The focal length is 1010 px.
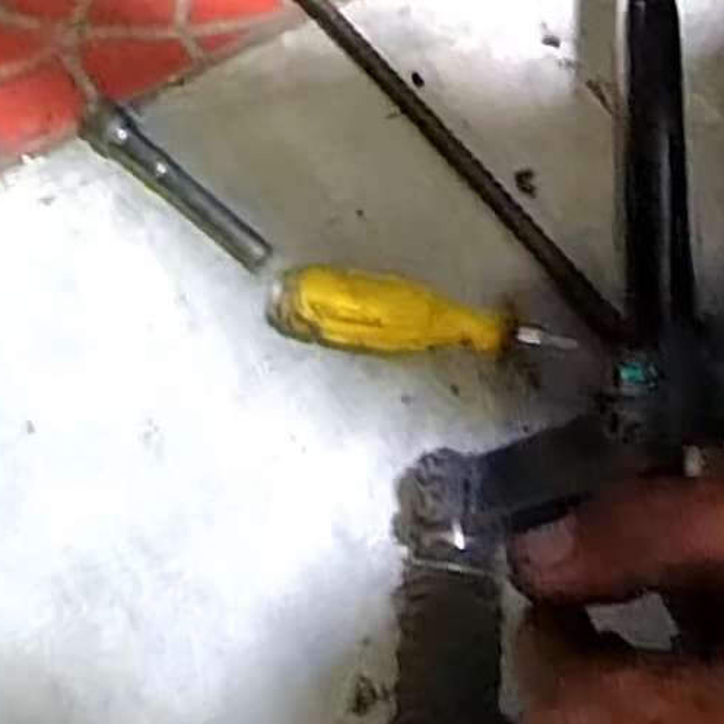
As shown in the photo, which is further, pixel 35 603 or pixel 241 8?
pixel 241 8

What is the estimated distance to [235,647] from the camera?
17.94 inches

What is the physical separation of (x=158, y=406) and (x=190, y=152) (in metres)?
0.141

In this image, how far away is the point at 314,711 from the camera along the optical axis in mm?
474

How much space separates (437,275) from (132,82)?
208 millimetres

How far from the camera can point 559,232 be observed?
520 millimetres

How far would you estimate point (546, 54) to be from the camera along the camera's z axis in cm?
55.3

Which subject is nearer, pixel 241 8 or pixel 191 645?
pixel 191 645

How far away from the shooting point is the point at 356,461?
1.608 feet

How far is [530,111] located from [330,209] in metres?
0.124

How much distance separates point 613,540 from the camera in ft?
0.772

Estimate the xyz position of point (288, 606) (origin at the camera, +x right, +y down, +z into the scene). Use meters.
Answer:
(-0.032, 0.105, 0.471)

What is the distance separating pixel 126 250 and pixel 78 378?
7.2 centimetres

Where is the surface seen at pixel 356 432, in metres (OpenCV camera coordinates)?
(-0.002, 0.031, 0.492)

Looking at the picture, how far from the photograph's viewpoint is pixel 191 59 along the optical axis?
560 mm

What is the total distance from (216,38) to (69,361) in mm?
202

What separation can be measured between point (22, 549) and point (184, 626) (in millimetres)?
87

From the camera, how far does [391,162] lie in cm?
54.4

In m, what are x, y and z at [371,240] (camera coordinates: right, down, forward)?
(0.005, -0.065, 0.524)

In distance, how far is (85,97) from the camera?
557mm
